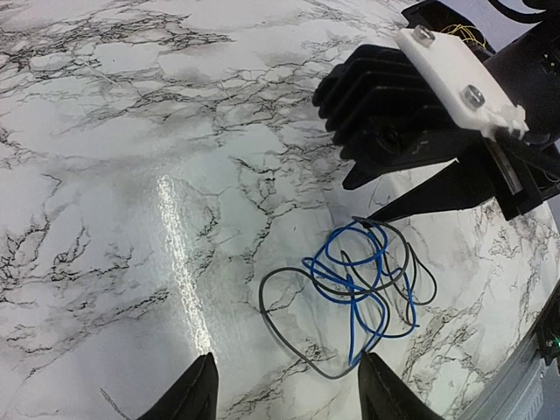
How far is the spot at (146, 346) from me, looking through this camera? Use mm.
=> 133
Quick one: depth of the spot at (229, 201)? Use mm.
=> 181
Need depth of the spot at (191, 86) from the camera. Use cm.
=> 20.2
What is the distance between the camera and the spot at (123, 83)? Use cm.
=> 18.1
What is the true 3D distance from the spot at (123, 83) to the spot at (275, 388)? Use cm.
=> 22.9
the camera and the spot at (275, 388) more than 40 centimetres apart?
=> no
